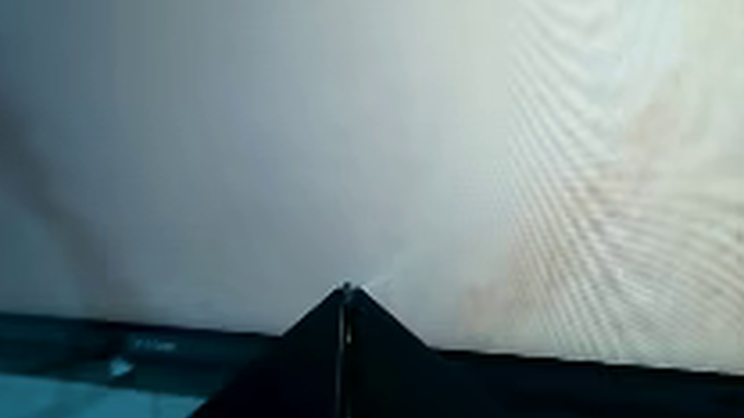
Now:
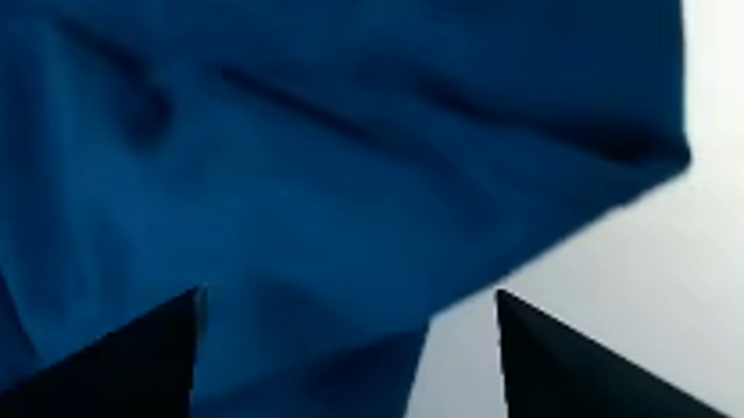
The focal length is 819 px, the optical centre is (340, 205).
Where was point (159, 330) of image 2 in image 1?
on the gripper
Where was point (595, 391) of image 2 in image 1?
on the gripper
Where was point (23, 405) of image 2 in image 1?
on the gripper
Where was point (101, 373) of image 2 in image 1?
on the gripper
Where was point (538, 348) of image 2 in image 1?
on the gripper
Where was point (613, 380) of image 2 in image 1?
on the gripper
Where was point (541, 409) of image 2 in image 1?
on the gripper
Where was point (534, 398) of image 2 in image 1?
on the gripper
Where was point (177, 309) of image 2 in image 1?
on the gripper
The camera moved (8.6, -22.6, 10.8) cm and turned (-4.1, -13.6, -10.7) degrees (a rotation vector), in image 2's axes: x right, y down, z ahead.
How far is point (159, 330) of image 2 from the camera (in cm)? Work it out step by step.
In image 1: it moves with the camera, so can't triangulate
Estimated depth ≈ 16.7 cm
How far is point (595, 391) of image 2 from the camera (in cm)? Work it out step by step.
In image 1: it moves with the camera, so can't triangulate
Estimated depth ≈ 14.4 cm
